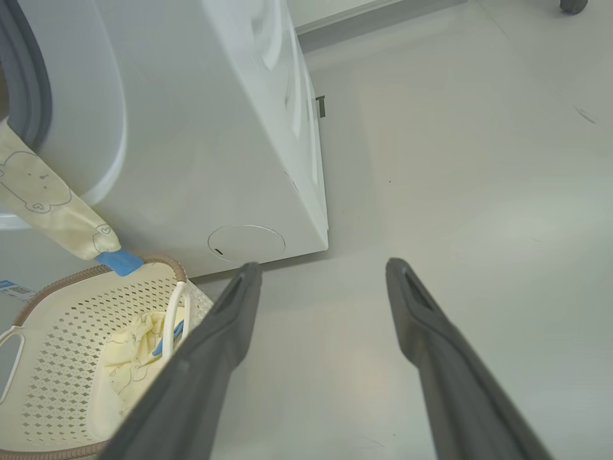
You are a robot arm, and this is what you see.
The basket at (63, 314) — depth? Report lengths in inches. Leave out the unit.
19.4
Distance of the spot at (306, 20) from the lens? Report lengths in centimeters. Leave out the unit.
76.0
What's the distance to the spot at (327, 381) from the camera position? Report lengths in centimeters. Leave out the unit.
40.8
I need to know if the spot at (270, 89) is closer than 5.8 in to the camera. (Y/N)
N.
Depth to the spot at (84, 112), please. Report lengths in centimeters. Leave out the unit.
29.6
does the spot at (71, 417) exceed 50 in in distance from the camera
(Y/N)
N.
